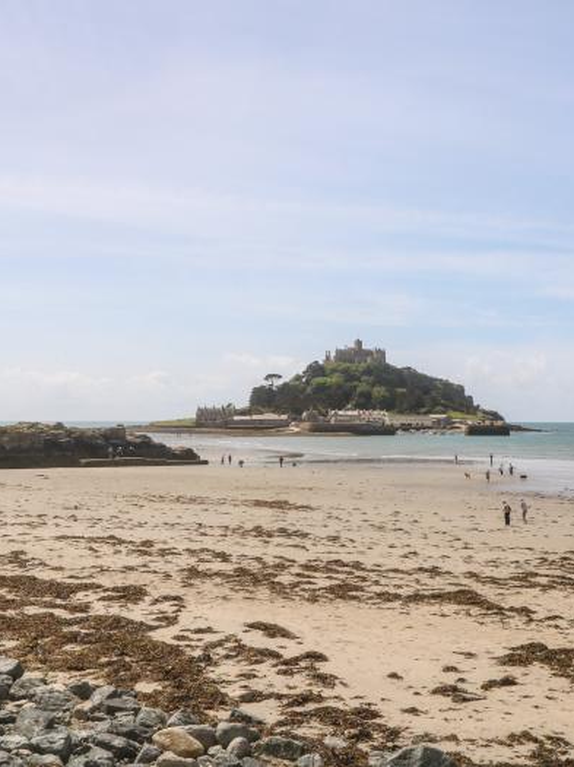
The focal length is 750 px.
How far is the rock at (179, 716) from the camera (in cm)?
848.4
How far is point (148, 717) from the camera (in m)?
8.50
